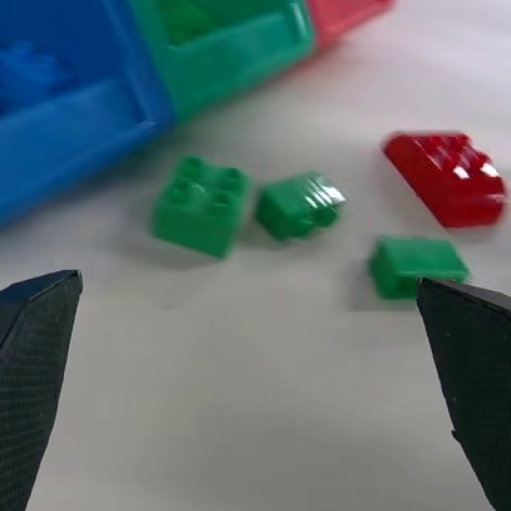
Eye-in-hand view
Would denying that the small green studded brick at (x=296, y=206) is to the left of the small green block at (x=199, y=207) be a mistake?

no

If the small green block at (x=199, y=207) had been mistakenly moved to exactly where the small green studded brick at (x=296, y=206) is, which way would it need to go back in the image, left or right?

left

